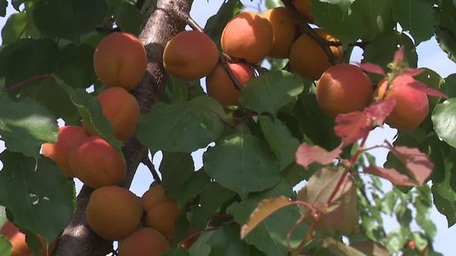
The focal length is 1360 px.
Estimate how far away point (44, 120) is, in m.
1.08
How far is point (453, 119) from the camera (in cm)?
118.4
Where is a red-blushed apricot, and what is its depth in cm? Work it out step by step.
Location: (120, 60)
Opposite edges: (116, 32), (125, 88)
Span in pixels = √((125 − 116)² + (88 − 32)²) = 57 px
Physical span ≈ 5.1 cm
Depth = focal length × physical span / span in pixels = 1360 × 5.1 / 57 = 121.7 cm
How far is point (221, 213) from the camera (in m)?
1.14
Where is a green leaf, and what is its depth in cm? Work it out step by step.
Location: (35, 193)
Opposite edges: (1, 153), (64, 227)
Span in pixels = √((64 − 1)² + (227 − 153)²) = 97 px
Physical span ≈ 7.9 cm
Depth = focal length × physical span / span in pixels = 1360 × 7.9 / 97 = 110.8 cm
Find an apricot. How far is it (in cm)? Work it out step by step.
Location: (344, 90)
Opposite edges: (317, 97), (371, 81)
Span in pixels = √((371 − 317)² + (97 − 81)²) = 56 px
Physical span ≈ 4.9 cm
Depth = focal length × physical span / span in pixels = 1360 × 4.9 / 56 = 119.0 cm
